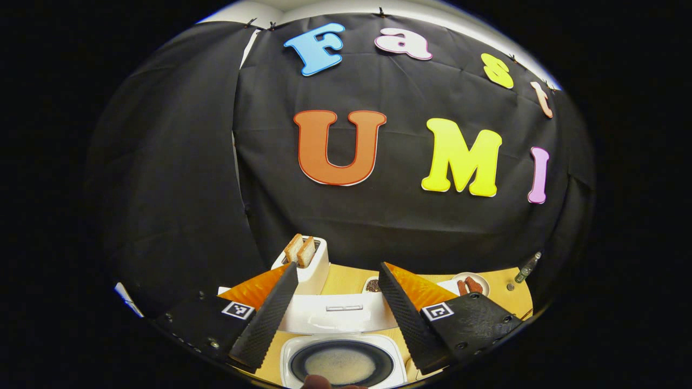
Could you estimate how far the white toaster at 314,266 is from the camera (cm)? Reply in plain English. The depth of the white toaster at 314,266 is 41.9 cm.
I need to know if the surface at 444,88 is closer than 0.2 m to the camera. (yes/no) No
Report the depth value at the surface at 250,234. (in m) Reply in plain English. The surface at 250,234 sits 0.665 m from the camera.
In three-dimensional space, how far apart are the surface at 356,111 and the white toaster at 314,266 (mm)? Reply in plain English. Measured in 3D, the distance from the surface at 356,111 to the white toaster at 314,266 is 538 mm.
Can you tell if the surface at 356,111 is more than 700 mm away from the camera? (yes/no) No
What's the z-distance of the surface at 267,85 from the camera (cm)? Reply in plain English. Relative to the camera, the surface at 267,85 sits at a depth of 47.6 cm.
